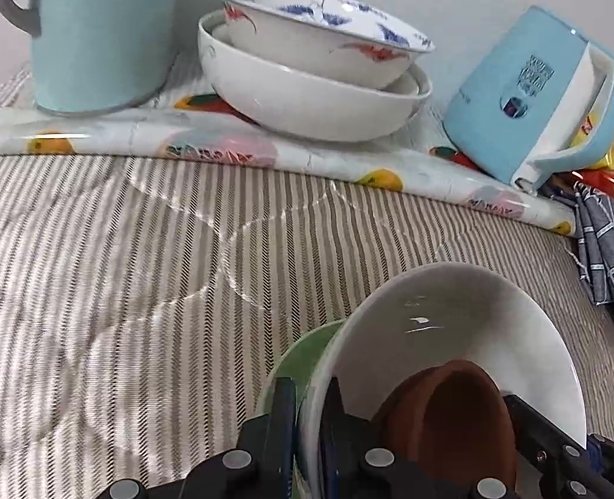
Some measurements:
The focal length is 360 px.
Query: Roughly how far is the blue kettle at (x=535, y=92) from the blue-patterned bowl at (x=317, y=33) in the actual scene? Tell me briefly.
Result: Around 0.230 meters, point to point.
Query: Find the distance between the blue kettle at (x=535, y=92) and the camera. Tell me briefly.
Result: Looks like 0.278 meters.
Query: Could you estimate how far the surface at (x=322, y=453) is from the camera? Tell me briefly.
Result: I'd estimate 0.079 meters.
Query: What's farther from the viewpoint: the brown dish at (x=453, y=429) or the larger white bowl at (x=305, y=98)? Tell me briefly.
Result: The larger white bowl lies farther out.
Query: Between the fruit-print mat at (x=252, y=151) and the larger white bowl at (x=305, y=98), what's the distance? Tell me briefly.
Result: About 0.052 meters.
Query: What's the depth to the fruit-print mat at (x=252, y=151)? Tell me briefly.
Result: It's roughly 0.239 meters from the lens.
